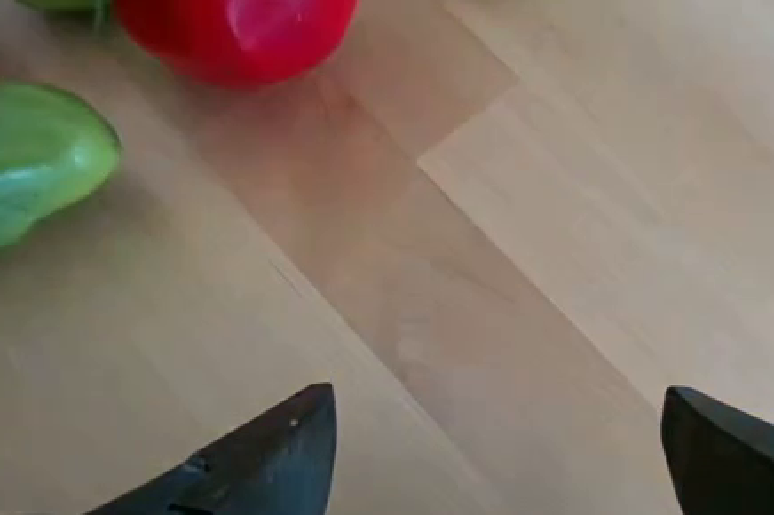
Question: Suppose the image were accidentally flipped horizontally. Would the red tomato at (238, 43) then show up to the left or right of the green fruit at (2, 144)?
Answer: left

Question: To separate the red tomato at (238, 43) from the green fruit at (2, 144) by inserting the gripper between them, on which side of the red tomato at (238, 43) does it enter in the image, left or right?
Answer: left

